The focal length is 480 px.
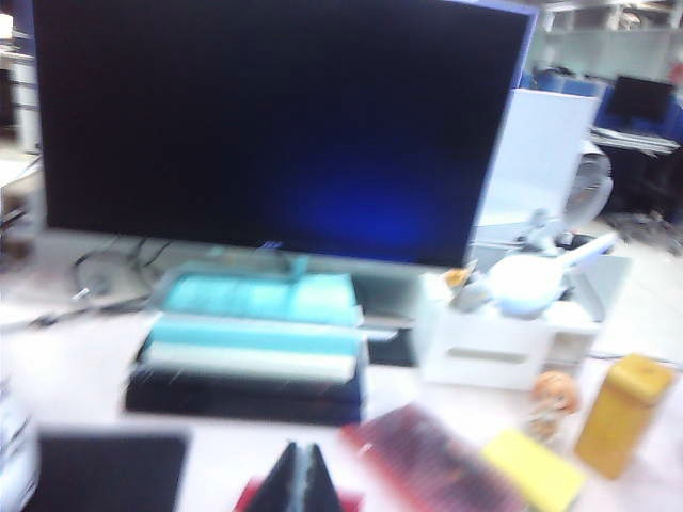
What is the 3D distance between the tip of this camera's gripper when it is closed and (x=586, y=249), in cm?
47.1

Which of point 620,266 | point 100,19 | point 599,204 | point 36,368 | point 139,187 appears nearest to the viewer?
point 100,19

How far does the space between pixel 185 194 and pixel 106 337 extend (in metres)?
0.281

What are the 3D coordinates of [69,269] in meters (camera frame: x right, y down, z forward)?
(-0.466, 0.020, 0.808)

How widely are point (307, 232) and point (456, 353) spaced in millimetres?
282

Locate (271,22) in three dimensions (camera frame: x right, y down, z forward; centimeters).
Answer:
(-8.3, -24.7, 51.3)

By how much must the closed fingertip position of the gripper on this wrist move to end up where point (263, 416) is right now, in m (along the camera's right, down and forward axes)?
(-0.097, 0.156, 0.495)

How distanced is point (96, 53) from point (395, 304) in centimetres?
56.9

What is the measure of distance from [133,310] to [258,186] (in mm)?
353

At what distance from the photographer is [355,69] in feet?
1.768

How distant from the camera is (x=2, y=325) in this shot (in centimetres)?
69.3

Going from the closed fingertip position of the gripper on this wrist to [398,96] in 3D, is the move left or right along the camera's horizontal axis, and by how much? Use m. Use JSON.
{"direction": "right", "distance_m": 0.064}

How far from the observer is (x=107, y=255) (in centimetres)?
77.8

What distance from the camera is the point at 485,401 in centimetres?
69.5

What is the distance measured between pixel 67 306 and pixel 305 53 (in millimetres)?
541

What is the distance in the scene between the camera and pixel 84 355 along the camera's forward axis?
663mm

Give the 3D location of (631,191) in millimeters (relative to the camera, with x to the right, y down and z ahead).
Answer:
(2556, -601, 4439)

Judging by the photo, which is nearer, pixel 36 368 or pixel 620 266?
pixel 36 368

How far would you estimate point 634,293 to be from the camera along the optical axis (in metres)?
3.170

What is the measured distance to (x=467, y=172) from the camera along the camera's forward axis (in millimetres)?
597

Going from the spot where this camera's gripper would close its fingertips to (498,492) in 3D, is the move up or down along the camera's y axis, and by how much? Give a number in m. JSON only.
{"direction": "down", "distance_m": 0.206}

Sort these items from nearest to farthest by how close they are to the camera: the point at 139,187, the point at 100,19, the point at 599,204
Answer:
the point at 100,19 < the point at 139,187 < the point at 599,204

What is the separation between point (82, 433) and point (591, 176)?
116.1 centimetres

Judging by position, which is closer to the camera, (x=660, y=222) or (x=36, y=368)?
(x=36, y=368)

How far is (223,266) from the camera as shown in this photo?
0.739m

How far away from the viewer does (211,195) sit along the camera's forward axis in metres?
0.576
